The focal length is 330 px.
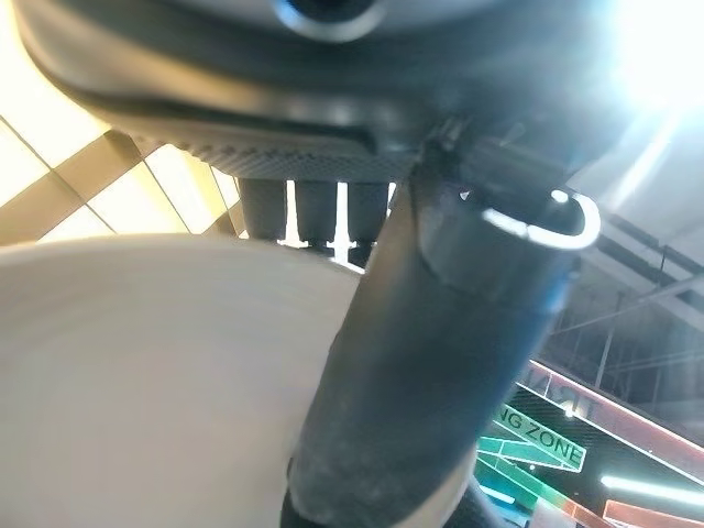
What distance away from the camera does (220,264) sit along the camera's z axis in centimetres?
11.2

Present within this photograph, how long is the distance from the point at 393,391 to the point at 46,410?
0.130m

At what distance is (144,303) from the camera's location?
115mm

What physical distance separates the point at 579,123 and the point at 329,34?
37 millimetres

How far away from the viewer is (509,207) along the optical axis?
2.07 inches

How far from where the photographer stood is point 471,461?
7.9 cm

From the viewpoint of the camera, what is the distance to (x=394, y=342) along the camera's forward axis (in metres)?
0.061

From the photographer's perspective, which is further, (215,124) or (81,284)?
(81,284)

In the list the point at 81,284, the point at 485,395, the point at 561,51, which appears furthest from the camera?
the point at 81,284

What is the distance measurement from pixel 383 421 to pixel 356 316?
2.3 centimetres

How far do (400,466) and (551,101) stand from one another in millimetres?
75

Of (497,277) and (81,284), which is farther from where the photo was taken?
(81,284)

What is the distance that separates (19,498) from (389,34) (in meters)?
0.174

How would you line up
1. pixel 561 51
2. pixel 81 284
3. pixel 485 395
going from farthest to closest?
pixel 81 284 → pixel 485 395 → pixel 561 51

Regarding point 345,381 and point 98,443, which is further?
point 98,443

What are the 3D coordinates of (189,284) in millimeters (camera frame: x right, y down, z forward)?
(-59, 2, 113)

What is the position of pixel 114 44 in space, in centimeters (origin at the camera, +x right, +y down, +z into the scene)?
(-3.1, -2.9, 4.1)

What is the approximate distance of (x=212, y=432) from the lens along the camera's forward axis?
0.124 meters

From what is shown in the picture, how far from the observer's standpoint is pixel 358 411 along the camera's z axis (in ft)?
0.229

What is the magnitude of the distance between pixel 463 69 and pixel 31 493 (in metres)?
0.175

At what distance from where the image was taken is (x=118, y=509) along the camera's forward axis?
0.119 m

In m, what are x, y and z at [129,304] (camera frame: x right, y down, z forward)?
(-0.080, 0.008, 0.114)

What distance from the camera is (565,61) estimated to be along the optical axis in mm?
43
